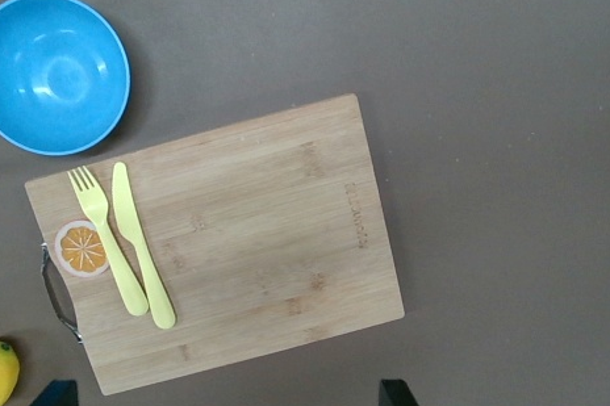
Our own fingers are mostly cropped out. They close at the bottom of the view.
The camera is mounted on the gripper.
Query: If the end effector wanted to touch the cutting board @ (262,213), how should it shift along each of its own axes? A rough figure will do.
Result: right 1 centimetre, up 2 centimetres, forward 34 centimetres
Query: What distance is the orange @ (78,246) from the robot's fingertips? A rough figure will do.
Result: 37 centimetres
